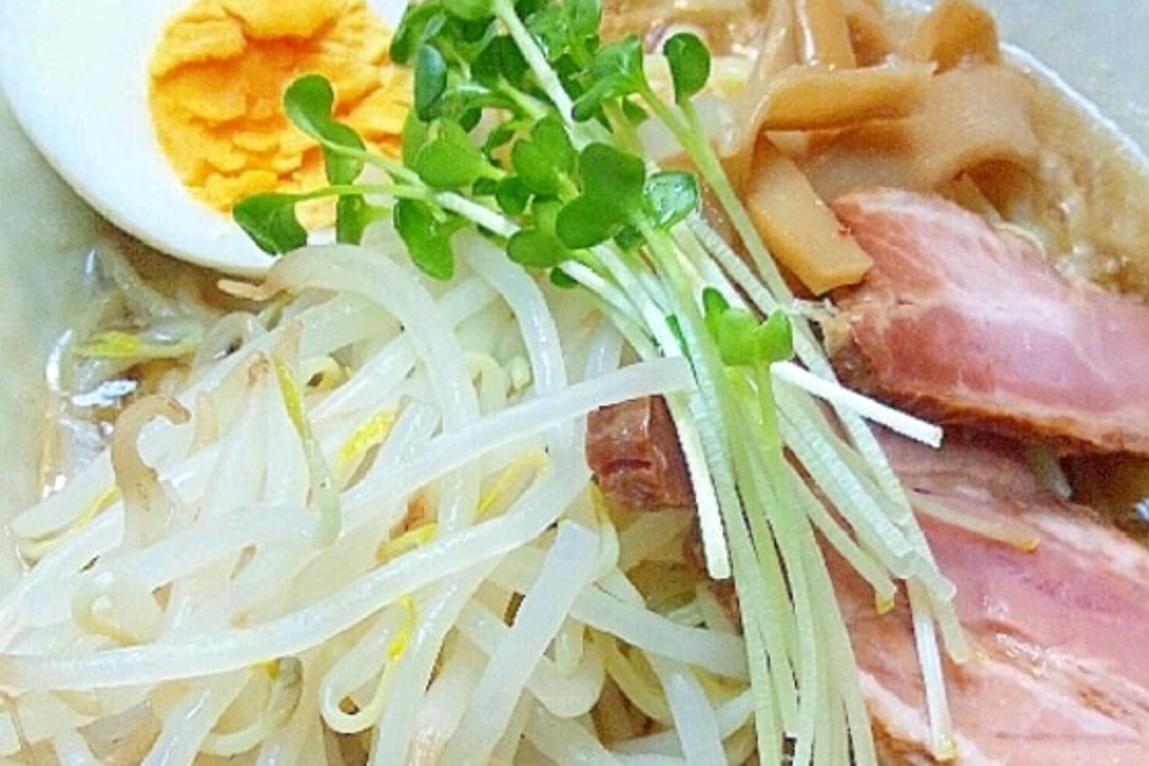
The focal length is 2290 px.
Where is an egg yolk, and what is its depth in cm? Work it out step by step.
Pixel: (252, 83)
Edge pixels: (157, 134), (390, 36)
Apparent span = √((390 - 157)² + (134 - 36)²) = 253 px
Actual span ≈ 3.2 cm
Distance = focal length · actual span / apparent span = 2290 · 3.2 / 253 = 29.0 cm
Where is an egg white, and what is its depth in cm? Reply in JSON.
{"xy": [110, 42], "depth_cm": 28.4}
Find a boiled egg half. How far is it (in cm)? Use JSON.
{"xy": [188, 66], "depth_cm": 28.6}
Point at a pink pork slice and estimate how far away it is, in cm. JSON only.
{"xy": [1020, 338], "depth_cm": 26.9}
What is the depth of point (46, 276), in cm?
29.3
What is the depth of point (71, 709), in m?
0.247
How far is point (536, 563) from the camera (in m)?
0.249
